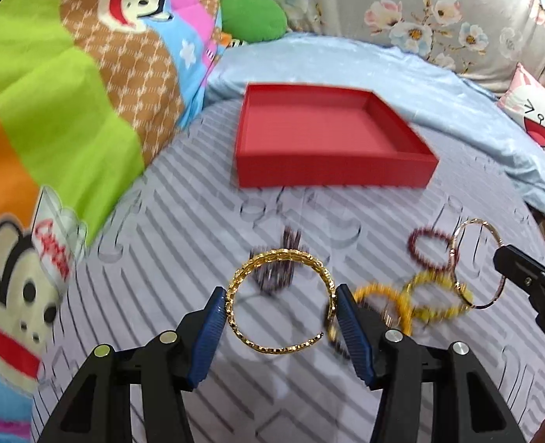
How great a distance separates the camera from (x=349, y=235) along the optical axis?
0.225m

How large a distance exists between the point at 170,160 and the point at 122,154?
7.0cm

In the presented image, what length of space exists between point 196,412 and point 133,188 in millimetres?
261

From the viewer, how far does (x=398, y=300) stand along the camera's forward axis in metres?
0.173

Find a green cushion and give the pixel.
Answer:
(256,16)

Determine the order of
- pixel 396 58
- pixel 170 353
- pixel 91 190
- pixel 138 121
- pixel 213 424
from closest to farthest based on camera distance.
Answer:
pixel 170 353 → pixel 213 424 → pixel 91 190 → pixel 138 121 → pixel 396 58

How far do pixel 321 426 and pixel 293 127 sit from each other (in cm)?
38.0

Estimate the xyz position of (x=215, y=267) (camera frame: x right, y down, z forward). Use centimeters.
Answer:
(-5.0, 4.0, 20.4)

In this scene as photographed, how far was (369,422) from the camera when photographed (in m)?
0.117

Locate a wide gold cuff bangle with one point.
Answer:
(279, 267)

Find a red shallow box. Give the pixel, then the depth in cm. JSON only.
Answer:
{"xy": [330, 138], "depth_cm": 34.3}

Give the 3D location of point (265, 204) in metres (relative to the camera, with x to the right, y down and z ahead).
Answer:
(-0.008, -0.018, 0.252)

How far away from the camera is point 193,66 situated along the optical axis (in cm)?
39.1

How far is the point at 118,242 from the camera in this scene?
0.216 m

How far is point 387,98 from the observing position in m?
0.406

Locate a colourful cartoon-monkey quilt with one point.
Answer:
[45, 130]

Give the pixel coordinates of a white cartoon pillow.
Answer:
(533, 110)

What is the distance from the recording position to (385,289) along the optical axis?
0.180m

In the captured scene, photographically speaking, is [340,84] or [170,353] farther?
[340,84]

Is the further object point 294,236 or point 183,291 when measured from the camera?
point 294,236

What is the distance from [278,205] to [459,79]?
1283 mm

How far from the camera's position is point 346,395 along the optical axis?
134 millimetres
